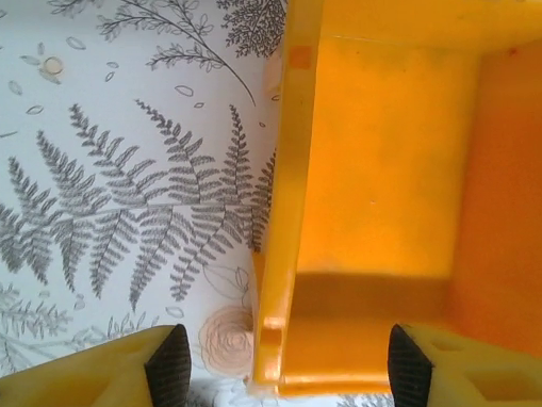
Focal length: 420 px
From this vantage point, how far off is pixel (356,82)? Tell me briefly.

Maybe 7.8 in.

What depth would a depth sensor at the camera report for pixel (525,31)? Answer in a sentence.

I'd say 6.1 in.

Need to know the nearer one: pixel (480,384) or pixel (70,274). Tell me briefly.

Pixel (480,384), I think.

Give an estimate of the distance between pixel (68,22) and pixel (416,299). Tell me briefly.

~8.6 in

Pixel (68,22) or pixel (416,299): which one is farther away from the camera? Answer in a sentence.

The more distant is pixel (416,299).

Quick one: depth of pixel (359,180)? Tell me briefly.

8.2 in.

